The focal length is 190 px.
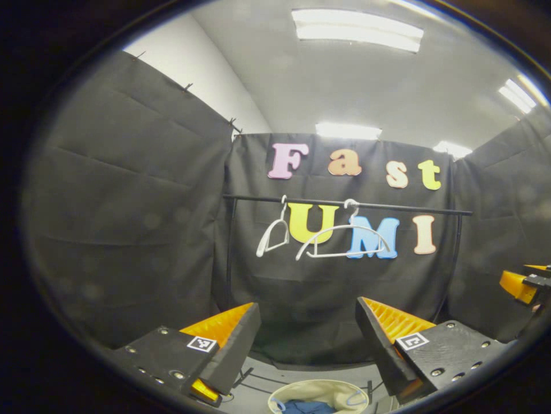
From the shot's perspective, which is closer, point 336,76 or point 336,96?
point 336,76

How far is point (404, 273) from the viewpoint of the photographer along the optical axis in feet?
3.191

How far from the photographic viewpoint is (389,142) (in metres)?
1.177

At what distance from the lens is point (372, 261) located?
3.492 ft

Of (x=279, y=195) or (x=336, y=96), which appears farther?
(x=336, y=96)

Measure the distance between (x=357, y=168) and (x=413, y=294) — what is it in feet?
3.827

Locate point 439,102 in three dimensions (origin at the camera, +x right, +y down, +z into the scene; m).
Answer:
(2.199, -1.738, 1.333)

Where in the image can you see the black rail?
(398, 207)

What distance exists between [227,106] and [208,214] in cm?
149.2

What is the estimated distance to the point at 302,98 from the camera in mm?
2367

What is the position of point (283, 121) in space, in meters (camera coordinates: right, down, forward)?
(0.096, -1.802, 3.056)

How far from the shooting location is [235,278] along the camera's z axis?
119.6 cm

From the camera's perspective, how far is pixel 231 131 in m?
1.578

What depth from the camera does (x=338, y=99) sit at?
2210mm

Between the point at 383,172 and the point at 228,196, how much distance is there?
1.088 meters

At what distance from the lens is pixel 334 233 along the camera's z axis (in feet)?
3.893

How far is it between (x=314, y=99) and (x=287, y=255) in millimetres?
2566

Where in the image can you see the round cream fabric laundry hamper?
(334,388)

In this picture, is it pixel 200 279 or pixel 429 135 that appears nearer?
pixel 200 279
